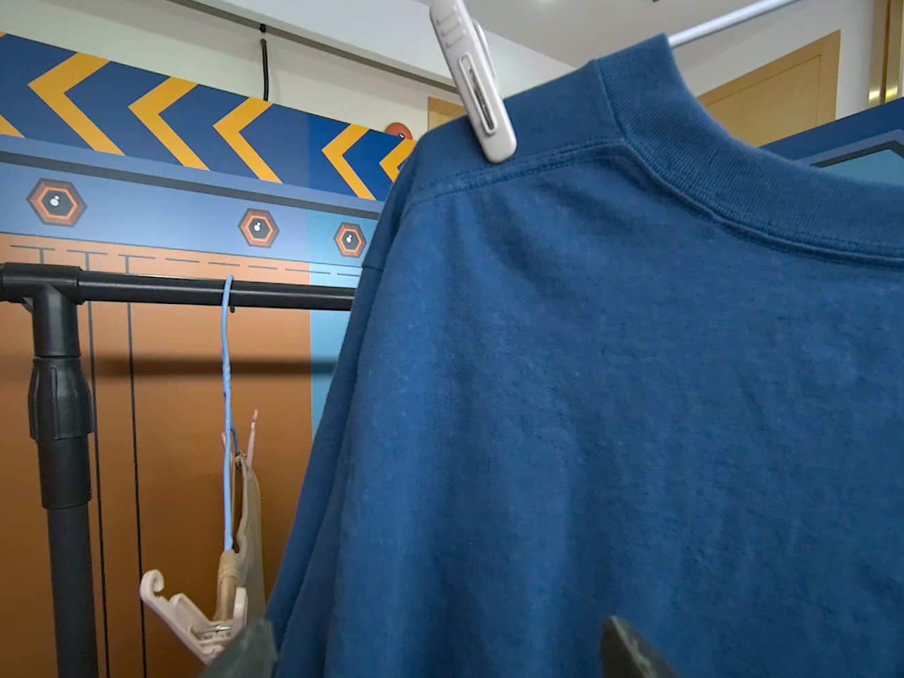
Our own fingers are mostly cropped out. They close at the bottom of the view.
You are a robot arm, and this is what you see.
[request] Must the jaws be moved left so they line up with the navy t-shirt at pixel [721, 393]?
[reply] no
[request] Distance from the end of the fingers to the white clothespin at pixel [465, 33], please. [inches] Just the number.
[reply] 7.3
[request] How far above or below the gripper's pointing line does the navy t-shirt at pixel [721, 393] sit in the in-hand camera (inches)? Just the number. Count up as positive.
[reply] 0.4
[request] Project the fingertip-to-navy t-shirt at pixel [721, 393] vector onto the approach axis: how long is it (inches)? Just the number.
[reply] 3.4
